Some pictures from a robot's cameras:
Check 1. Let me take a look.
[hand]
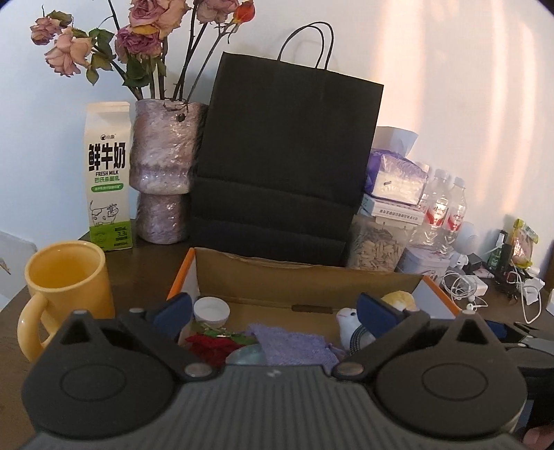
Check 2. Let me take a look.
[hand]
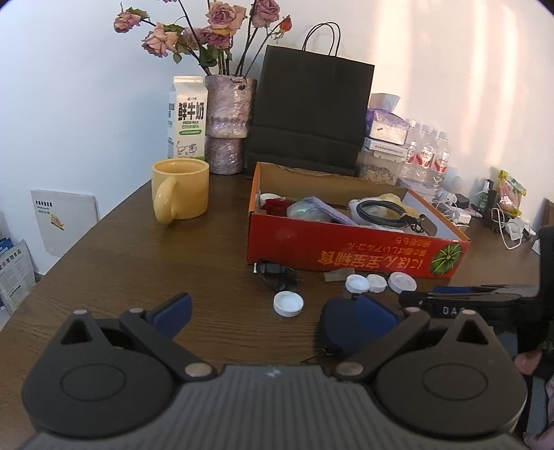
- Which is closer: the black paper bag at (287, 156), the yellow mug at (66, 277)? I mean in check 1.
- The yellow mug
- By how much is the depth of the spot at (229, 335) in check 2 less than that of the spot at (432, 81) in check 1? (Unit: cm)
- 19.9 cm
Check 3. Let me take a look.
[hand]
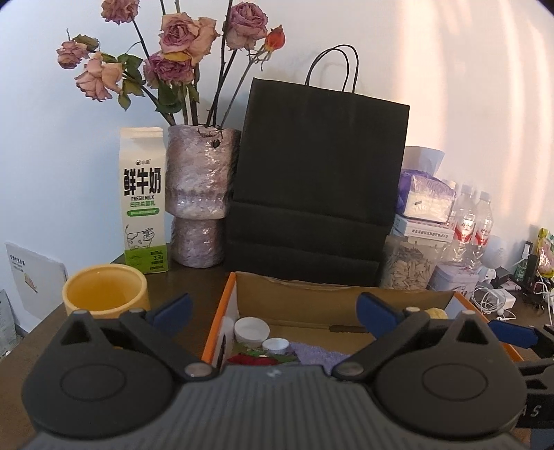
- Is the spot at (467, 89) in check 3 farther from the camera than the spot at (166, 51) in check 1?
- Yes
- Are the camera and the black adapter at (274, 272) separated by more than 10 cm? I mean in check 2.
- Yes
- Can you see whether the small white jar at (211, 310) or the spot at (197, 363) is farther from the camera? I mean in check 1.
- The small white jar at (211, 310)
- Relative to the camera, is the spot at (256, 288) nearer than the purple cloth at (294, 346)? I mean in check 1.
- No
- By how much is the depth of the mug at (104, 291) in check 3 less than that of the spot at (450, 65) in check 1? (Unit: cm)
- 15.1 cm
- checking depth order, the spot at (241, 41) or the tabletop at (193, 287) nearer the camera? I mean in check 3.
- The spot at (241, 41)
